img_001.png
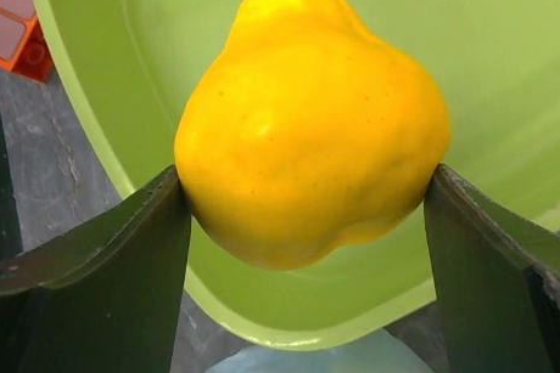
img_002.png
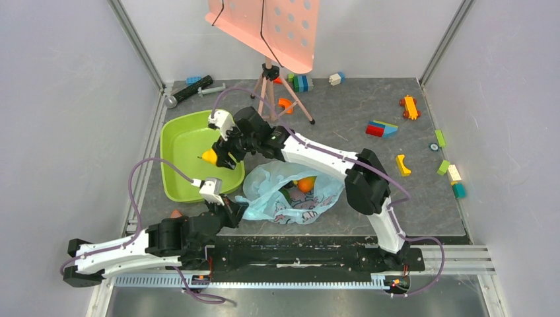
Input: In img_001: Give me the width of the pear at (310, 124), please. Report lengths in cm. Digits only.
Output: 6.4
